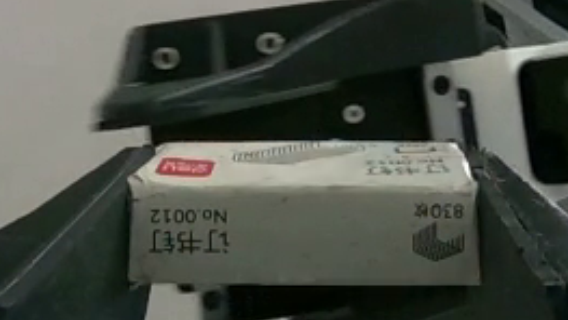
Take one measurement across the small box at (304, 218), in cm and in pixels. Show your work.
Physical size ≈ 2.2 cm
Edge pixels: (304, 141), (304, 284)
Size in the image = 284 − 141 = 143 px
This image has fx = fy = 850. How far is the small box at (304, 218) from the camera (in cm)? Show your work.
Depth = focal length × physical size ÷ size in the image = 850 × 2.2 ÷ 143 = 13.1 cm
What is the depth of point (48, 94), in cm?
81.5
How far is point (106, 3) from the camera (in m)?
0.799
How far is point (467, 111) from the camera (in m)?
0.277
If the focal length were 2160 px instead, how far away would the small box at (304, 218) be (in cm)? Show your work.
Depth = focal length × physical size ÷ size in the image = 2160 × 2.2 ÷ 143 = 33.2 cm
